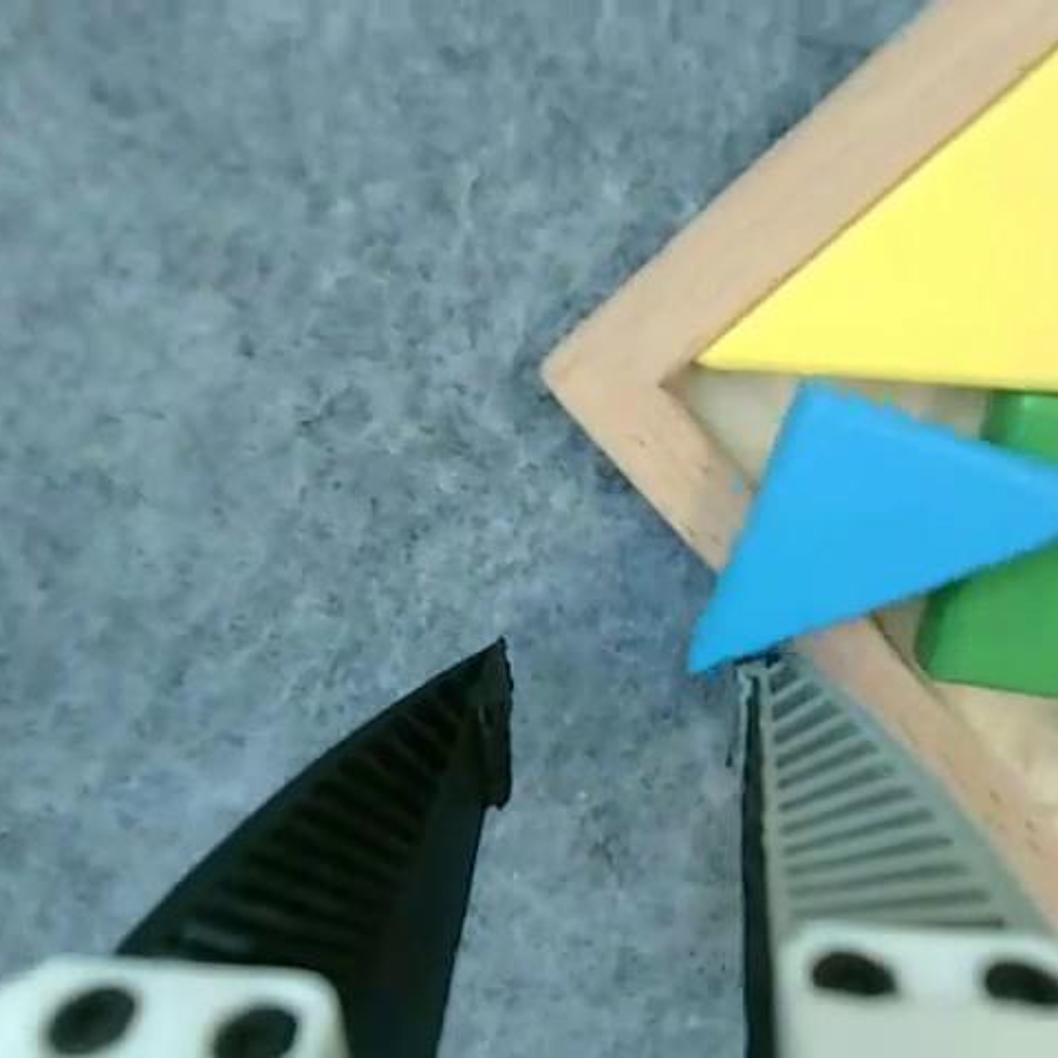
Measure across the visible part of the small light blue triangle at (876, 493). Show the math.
Actual size ≈ 2.3 cm
Endpoints: (840, 390), (912, 596)
Apparent size = √((912 - 840)² + (596 - 390)²) = 218 px
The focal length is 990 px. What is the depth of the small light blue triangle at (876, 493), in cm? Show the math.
Distance = focal length × actual size / apparent size = 990 × 2.3 / 218 = 10.4 cm
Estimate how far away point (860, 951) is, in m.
0.075
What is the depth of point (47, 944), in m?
0.155
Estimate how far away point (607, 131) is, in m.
0.105
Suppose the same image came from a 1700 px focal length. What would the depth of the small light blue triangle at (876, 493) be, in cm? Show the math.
Distance = focal length × actual size / apparent size = 1700 × 2.3 / 218 = 17.9 cm
